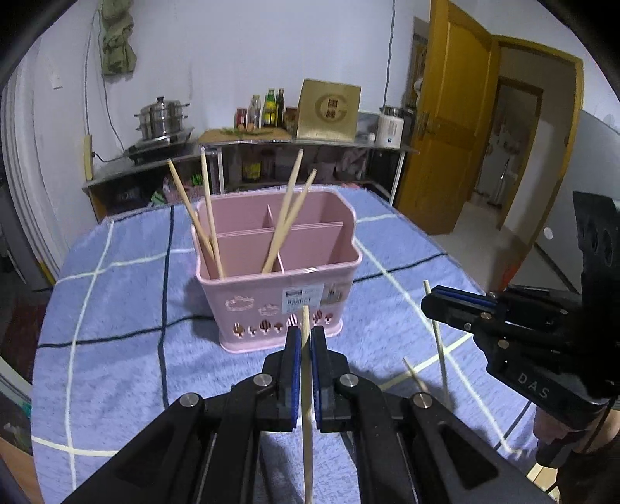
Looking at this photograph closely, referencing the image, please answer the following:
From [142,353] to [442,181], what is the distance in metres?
1.909

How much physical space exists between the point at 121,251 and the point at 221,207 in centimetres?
28.4

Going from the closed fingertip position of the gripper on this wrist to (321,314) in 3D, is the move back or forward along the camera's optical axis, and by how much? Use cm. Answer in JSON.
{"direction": "forward", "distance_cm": 11.8}

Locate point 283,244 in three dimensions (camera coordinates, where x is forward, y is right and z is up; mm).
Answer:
(227, -23, 26)

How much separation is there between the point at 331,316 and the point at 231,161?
1311 millimetres

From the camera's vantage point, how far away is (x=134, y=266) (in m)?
0.326

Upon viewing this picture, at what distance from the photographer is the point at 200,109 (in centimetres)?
108.8

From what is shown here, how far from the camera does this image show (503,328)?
0.310ft

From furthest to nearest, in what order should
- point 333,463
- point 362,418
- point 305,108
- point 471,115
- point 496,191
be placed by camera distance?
point 496,191
point 471,115
point 305,108
point 333,463
point 362,418

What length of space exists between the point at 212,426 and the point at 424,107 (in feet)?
5.321

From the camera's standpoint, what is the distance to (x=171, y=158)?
84.7cm

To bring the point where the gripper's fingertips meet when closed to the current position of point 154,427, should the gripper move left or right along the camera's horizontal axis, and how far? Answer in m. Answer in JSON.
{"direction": "left", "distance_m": 0.046}

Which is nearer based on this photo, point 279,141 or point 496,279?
point 279,141

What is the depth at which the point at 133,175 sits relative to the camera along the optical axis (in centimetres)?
92.1

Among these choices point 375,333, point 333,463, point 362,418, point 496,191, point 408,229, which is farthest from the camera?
point 496,191

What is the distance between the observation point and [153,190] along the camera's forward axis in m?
1.011

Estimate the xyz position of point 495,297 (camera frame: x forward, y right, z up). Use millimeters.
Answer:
(127, 131, -18)

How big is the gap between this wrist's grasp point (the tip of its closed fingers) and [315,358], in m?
0.038

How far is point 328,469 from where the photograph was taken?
16.1 cm

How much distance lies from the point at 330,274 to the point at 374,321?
0.123 m

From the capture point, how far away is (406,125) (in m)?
1.073

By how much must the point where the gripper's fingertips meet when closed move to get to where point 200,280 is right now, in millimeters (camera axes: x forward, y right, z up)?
(47, -85, 27)

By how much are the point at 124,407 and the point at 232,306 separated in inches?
7.01

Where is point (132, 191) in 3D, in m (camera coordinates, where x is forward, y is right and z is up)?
(0.962, -0.930, 0.423)

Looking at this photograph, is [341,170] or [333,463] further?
[341,170]

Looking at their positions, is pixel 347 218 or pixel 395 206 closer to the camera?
pixel 347 218

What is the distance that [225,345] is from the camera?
24.7 cm
